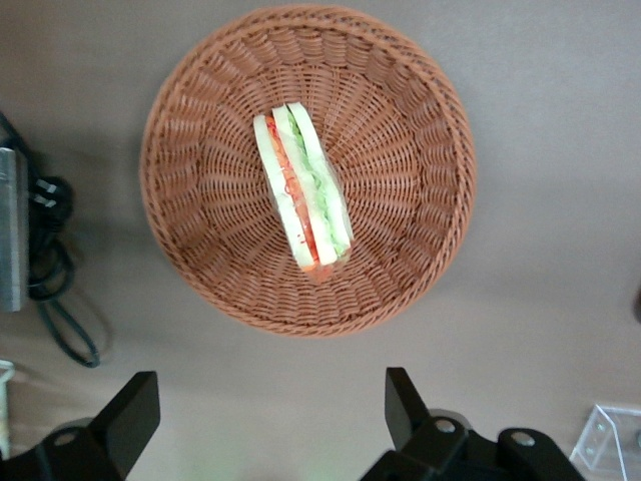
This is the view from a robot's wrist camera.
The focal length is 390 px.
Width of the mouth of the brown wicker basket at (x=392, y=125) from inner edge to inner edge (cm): 27.4
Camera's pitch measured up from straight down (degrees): 20
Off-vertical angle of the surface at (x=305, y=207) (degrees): 43
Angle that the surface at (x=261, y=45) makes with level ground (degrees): 61
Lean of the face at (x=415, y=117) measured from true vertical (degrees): 26
